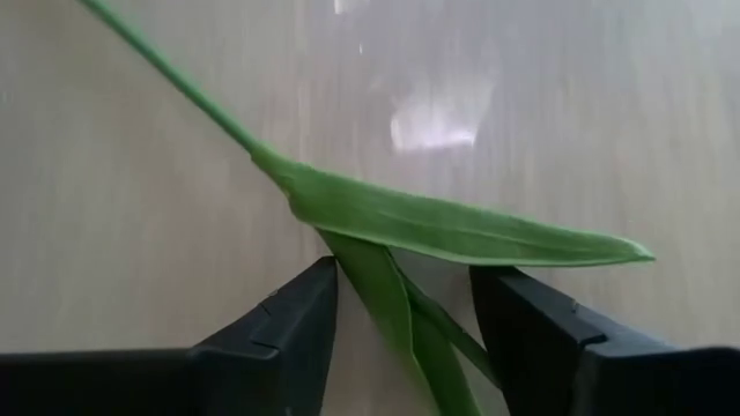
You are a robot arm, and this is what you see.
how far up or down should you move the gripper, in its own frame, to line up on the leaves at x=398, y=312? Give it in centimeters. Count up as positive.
-0.3

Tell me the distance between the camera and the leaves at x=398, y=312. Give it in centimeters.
9.6

